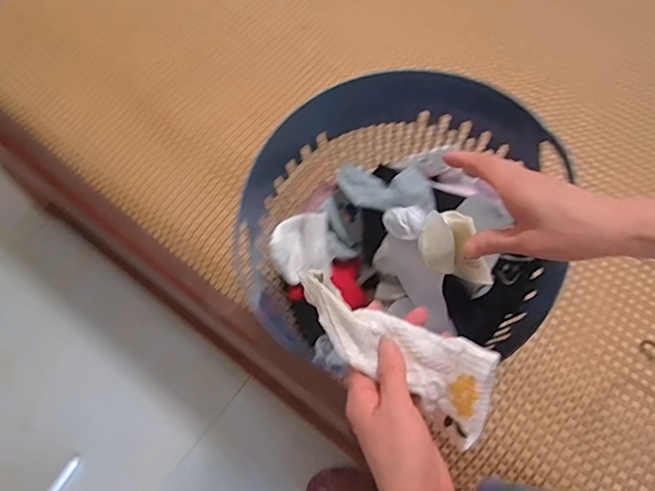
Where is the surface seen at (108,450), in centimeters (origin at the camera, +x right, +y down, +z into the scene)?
(-53.9, 50.4, 116.3)

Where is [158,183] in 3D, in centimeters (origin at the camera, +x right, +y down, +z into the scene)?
(-31.7, -11.7, 89.1)

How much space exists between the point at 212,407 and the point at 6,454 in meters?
0.491

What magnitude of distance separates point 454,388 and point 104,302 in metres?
1.177

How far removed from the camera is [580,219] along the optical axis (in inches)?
13.64

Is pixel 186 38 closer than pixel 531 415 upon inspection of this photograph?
No

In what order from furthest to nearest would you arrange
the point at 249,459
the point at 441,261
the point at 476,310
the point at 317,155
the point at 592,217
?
the point at 249,459 > the point at 317,155 > the point at 476,310 > the point at 441,261 > the point at 592,217

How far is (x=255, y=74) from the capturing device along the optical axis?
101.8 centimetres

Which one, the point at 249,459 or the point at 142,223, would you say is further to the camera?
the point at 249,459

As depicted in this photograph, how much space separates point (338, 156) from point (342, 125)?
6.4 cm

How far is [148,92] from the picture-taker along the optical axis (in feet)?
3.191

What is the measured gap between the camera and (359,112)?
0.615 m

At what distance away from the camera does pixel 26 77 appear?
0.991m

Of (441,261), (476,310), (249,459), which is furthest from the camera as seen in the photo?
(249,459)

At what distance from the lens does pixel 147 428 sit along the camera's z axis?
1207 millimetres

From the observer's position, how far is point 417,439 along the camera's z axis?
1.009ft

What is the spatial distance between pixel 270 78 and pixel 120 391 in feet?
2.887

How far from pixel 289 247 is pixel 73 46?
0.768m

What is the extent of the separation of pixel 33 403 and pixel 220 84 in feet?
3.068

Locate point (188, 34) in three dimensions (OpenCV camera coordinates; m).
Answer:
(-0.311, -0.471, 1.059)

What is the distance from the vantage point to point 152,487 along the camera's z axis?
3.748 feet

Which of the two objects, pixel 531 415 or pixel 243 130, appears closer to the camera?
pixel 531 415

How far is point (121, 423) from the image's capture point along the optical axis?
47.16 inches
